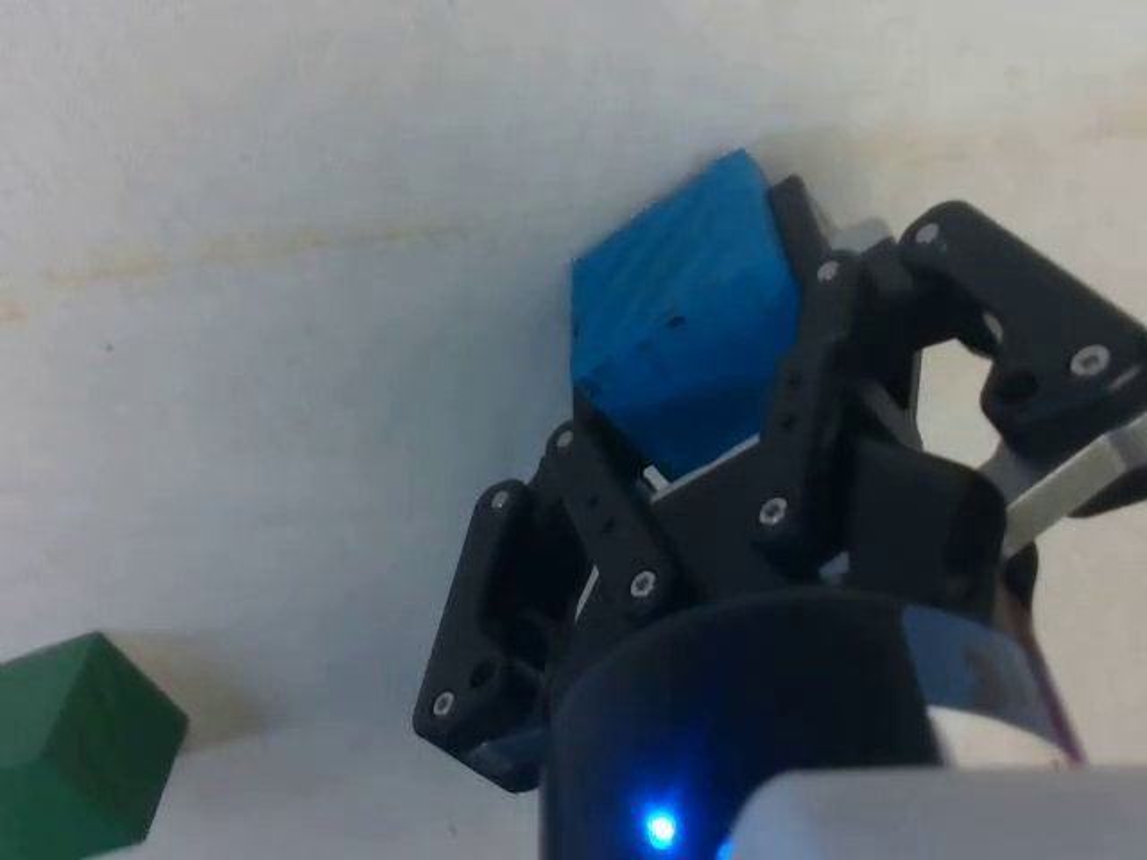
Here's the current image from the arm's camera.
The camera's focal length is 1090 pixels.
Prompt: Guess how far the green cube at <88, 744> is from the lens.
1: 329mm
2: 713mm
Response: 1

